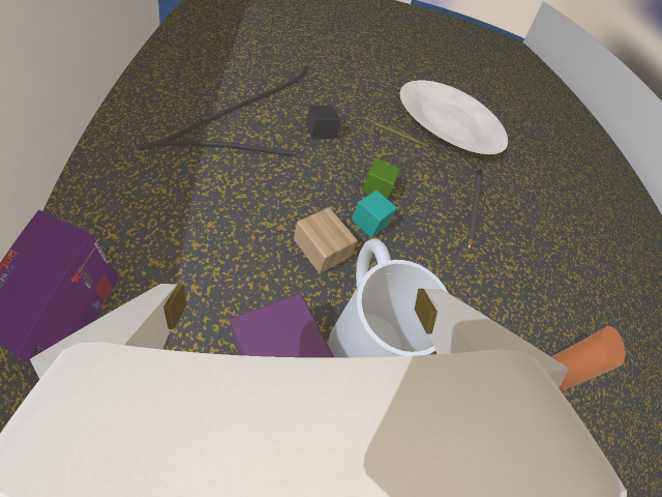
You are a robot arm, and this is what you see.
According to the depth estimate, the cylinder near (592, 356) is 23.5 centimetres from the camera.
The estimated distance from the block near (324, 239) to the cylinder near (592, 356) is 26.5 centimetres.
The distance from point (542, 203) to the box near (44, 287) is 58.9 centimetres.
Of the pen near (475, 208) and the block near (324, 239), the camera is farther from the pen.
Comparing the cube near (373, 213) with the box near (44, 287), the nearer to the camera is the box.
